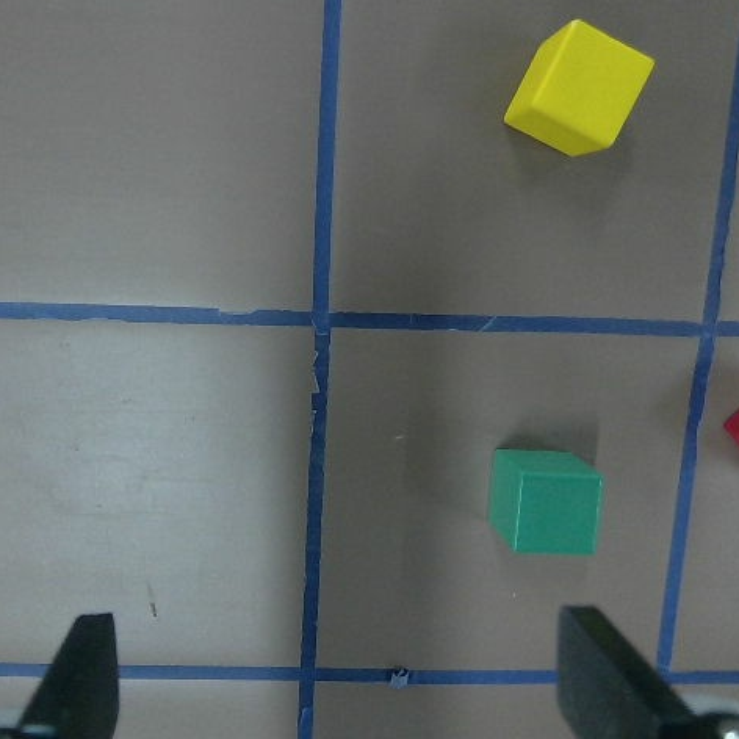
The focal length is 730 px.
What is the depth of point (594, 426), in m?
0.46
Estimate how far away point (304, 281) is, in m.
0.44
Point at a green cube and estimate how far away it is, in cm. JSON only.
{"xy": [544, 492], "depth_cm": 41.5}
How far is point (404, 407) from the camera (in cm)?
45.7
